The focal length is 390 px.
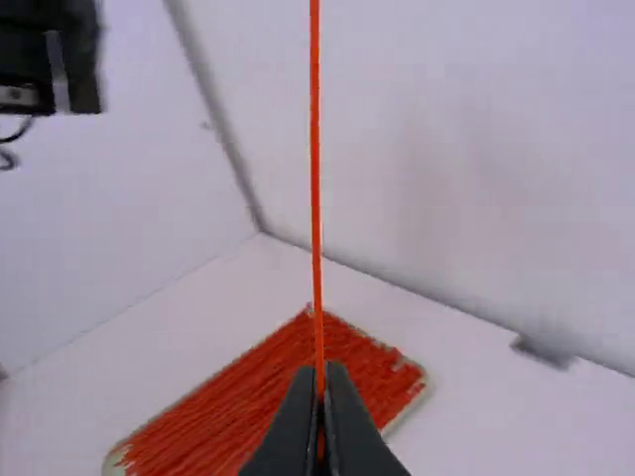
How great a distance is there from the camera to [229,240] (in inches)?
39.26

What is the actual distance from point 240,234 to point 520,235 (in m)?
0.710

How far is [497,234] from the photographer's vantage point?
1.580 feet

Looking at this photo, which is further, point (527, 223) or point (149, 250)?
point (149, 250)

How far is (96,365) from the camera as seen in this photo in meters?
0.712

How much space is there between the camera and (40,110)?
0.761 feet

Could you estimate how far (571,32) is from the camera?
329mm

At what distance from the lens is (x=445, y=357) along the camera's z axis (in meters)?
0.506

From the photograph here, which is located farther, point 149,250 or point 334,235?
point 149,250

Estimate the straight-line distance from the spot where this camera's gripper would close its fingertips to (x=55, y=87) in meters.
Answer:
0.249

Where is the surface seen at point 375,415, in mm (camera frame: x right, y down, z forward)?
(65, 198, 445)

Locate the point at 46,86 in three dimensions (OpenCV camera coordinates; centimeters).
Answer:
(-16.5, -9.4, 23.2)

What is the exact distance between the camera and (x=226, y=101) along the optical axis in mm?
877

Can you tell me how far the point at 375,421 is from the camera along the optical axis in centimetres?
43.8

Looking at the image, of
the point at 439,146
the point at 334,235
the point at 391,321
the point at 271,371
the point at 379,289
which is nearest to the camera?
the point at 439,146

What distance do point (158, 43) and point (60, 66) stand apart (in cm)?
68.4

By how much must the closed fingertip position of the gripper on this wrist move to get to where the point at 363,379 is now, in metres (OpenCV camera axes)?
(0.056, 0.138, 0.396)

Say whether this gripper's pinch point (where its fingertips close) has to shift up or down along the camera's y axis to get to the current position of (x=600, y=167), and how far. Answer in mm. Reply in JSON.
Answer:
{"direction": "up", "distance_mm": 105}

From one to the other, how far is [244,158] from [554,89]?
71.1 cm

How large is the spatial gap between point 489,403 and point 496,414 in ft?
0.051

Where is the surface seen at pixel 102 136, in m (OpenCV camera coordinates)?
(-0.441, -0.217, 0.787)

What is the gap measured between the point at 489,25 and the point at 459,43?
0.120 feet

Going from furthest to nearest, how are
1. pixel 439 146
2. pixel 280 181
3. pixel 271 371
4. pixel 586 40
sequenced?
pixel 280 181 > pixel 271 371 > pixel 439 146 > pixel 586 40

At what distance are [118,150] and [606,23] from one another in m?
0.820

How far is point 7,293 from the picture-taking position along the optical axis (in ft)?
2.431

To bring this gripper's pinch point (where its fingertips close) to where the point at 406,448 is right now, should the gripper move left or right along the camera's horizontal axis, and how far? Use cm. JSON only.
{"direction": "right", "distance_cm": 9.3}

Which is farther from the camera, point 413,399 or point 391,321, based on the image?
point 391,321
